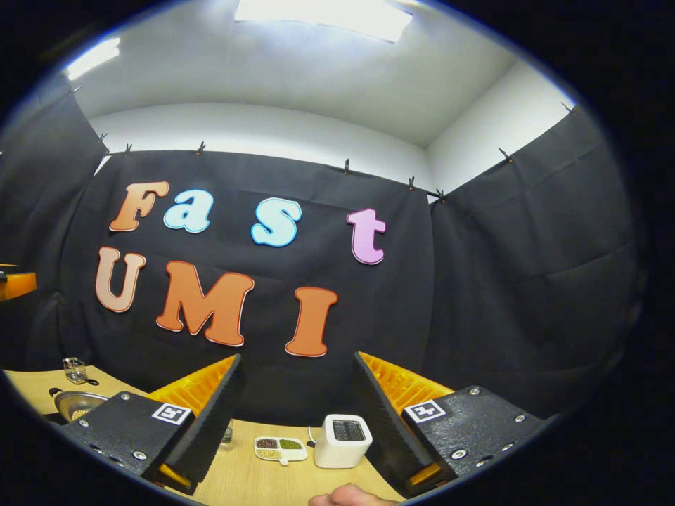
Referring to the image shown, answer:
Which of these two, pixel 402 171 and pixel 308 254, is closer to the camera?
pixel 308 254

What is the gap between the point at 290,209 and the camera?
892mm

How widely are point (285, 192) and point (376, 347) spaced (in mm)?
823

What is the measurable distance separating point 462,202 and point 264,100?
2077 millimetres

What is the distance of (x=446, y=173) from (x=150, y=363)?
95.82 inches

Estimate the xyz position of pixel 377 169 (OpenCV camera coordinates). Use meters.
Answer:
(0.385, -0.837, 1.868)

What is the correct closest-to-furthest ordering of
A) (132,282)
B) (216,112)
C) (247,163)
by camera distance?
(132,282)
(247,163)
(216,112)

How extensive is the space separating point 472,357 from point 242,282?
2.968ft

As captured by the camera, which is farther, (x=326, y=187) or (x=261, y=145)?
(x=261, y=145)

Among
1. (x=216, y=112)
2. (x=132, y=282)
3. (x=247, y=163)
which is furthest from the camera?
(x=216, y=112)

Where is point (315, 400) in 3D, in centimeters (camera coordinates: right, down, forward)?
(-5.7, 67.5, 73.3)

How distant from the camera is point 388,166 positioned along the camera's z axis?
1.912 m

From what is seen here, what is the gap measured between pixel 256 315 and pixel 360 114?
2.187m

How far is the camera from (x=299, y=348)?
770mm

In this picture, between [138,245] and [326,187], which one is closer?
[138,245]

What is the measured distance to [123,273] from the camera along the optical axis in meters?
0.583

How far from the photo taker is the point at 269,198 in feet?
2.879

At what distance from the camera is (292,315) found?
0.789m

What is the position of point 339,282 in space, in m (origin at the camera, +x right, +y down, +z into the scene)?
(0.012, 0.129, 0.880)

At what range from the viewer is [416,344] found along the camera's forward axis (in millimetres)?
859

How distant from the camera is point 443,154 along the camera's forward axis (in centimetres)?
178.1

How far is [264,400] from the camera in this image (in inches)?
26.25

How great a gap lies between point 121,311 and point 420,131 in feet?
9.063
